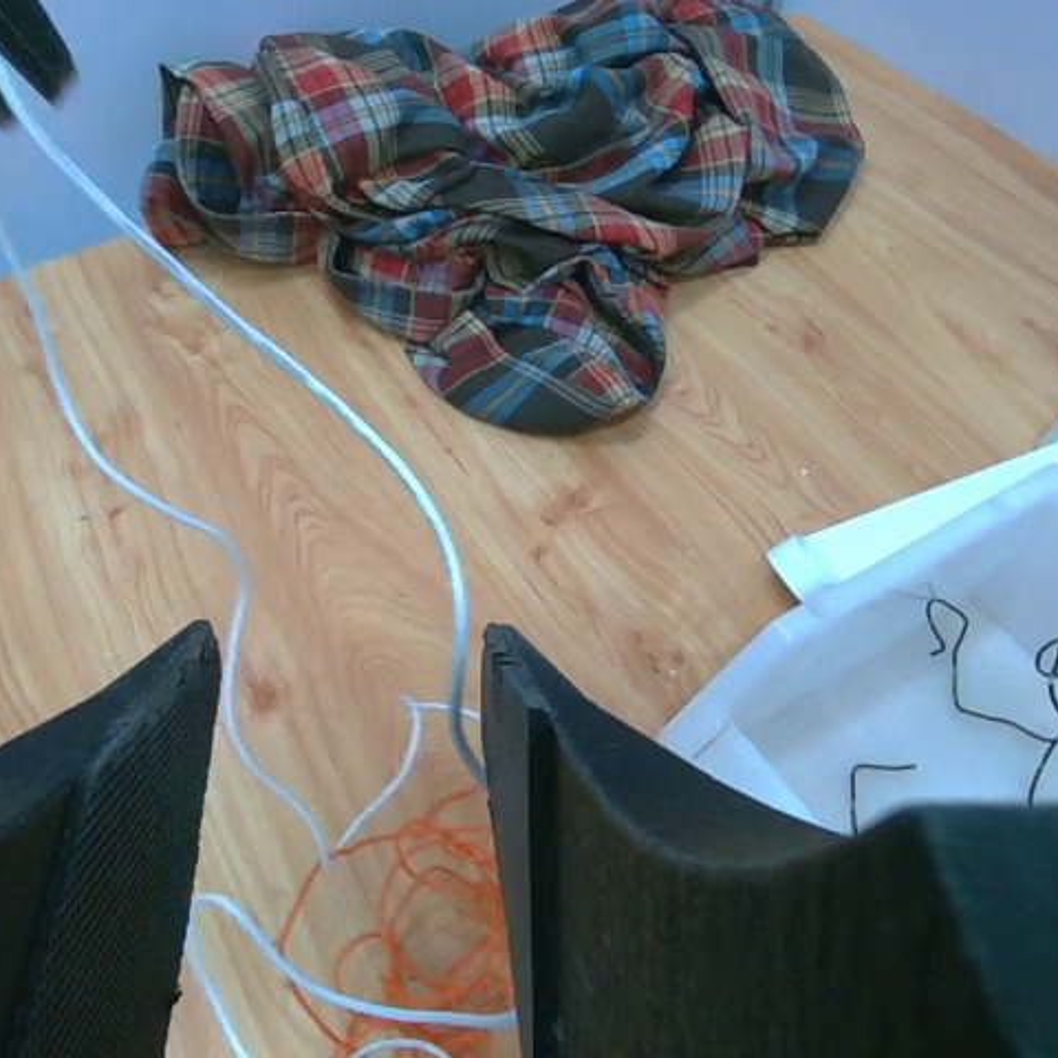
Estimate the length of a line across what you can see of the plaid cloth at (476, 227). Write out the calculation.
Real size ≈ 36.7 cm
Edges: (239, 254), (846, 187)
Size in the image = √((846 − 239)² + (254 − 187)²) = 611 px
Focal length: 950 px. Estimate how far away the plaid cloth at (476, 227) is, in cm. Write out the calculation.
Depth = focal length × real size ÷ size in the image = 950 × 36.7 ÷ 611 = 57.1 cm
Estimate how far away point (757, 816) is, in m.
0.08
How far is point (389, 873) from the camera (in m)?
0.36
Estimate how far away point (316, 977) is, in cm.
33.8
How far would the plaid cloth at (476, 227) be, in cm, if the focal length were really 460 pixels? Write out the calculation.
Depth = focal length × real size ÷ size in the image = 460 × 36.7 ÷ 611 = 27.6 cm
